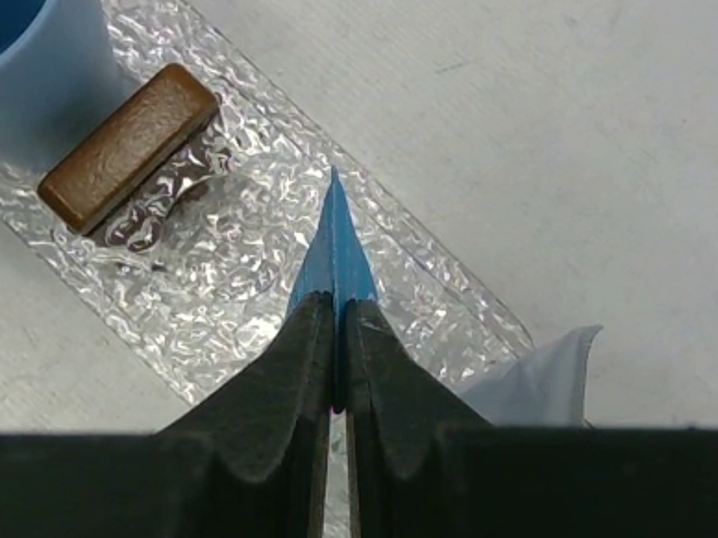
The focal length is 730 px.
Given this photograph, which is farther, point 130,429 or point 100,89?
point 130,429

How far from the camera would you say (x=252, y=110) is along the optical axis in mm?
301

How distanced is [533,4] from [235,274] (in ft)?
0.587

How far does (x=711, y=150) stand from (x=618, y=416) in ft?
0.414

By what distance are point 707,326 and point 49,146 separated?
27.4 centimetres

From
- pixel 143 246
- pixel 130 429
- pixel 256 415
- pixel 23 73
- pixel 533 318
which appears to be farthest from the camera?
pixel 533 318

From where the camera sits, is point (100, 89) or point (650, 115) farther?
point (650, 115)

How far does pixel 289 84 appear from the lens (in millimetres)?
307

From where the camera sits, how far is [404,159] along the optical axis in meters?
0.309

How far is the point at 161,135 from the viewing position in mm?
220

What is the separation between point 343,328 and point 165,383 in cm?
17.6

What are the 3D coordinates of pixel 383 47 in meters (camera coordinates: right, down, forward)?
(0.011, -0.097, 0.313)

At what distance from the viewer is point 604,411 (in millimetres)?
308

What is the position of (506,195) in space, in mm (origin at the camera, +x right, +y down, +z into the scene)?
(63, -32, 312)

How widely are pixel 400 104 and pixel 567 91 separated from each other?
0.075 meters

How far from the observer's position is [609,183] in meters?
0.318

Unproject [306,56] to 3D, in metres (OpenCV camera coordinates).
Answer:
(-0.023, -0.092, 0.309)

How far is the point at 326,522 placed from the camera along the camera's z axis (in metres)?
0.291

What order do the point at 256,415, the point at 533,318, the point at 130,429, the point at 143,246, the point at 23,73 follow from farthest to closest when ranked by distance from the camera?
1. the point at 533,318
2. the point at 130,429
3. the point at 143,246
4. the point at 23,73
5. the point at 256,415

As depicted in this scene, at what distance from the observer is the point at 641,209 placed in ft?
1.044

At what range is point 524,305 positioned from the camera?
0.309 meters

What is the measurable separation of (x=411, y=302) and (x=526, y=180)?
74mm

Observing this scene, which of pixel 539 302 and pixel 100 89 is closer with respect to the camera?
pixel 100 89
